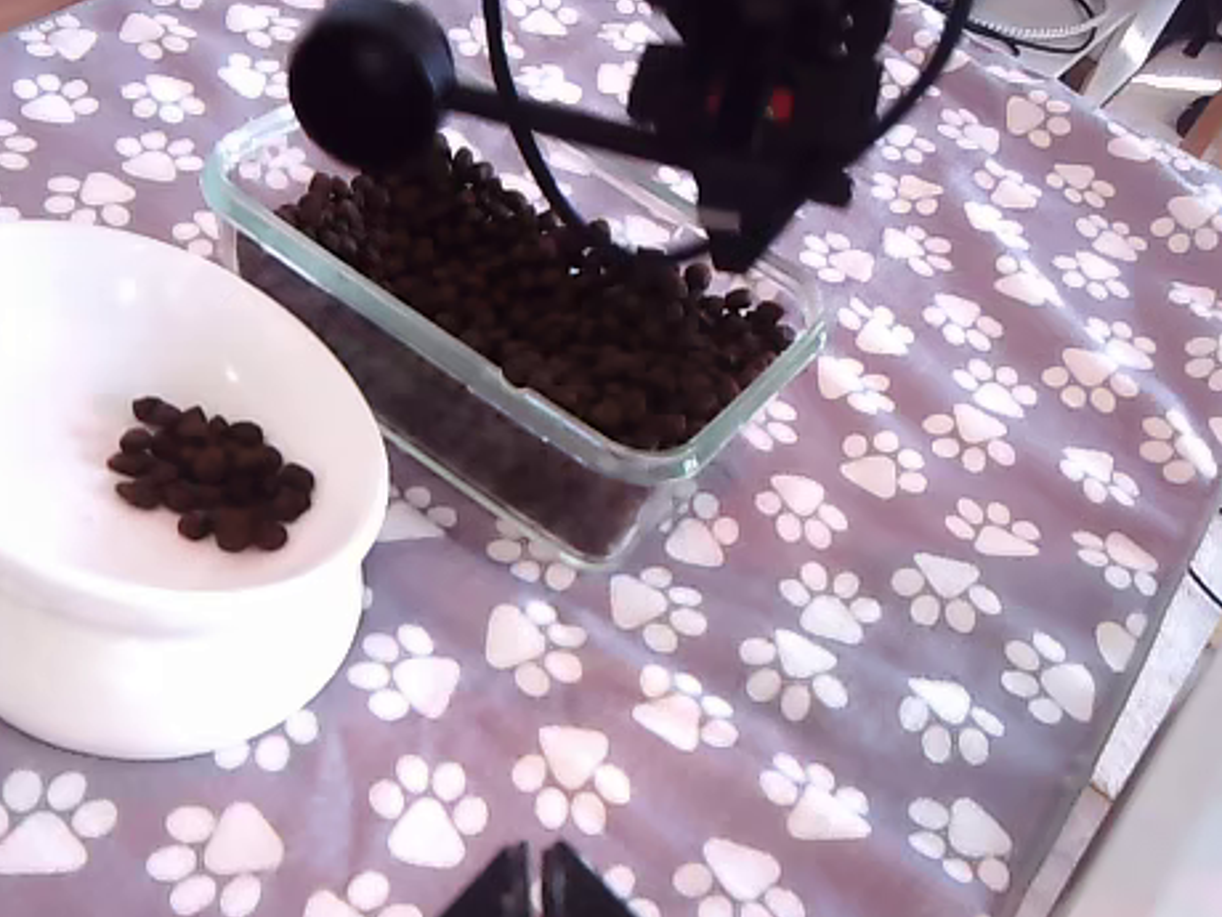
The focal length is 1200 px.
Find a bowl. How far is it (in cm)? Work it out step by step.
Position in the image: (6, 346)
Edges: (30, 221), (240, 739)
Span in pixels = sqrt((240 - 30)^2 + (739 - 221)^2) = 559 px
Physical span: about 14.6 cm
Depth = focal length * physical span / span in pixels = 1200 * 14.6 / 559 = 31.3 cm
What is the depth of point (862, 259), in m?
0.510
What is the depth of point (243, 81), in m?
0.509
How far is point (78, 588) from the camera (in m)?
0.255
